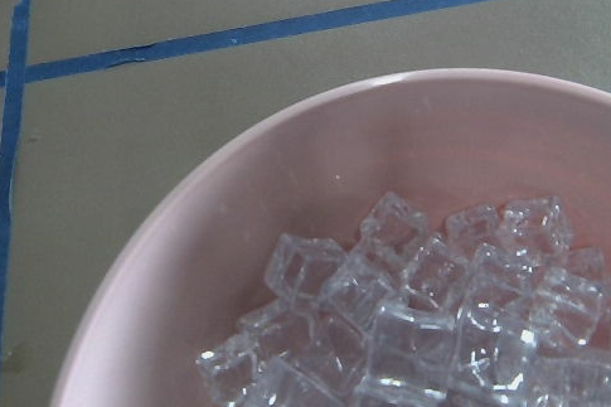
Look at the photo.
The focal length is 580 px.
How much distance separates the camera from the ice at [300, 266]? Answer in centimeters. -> 20.5
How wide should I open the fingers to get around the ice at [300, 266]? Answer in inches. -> 0.8
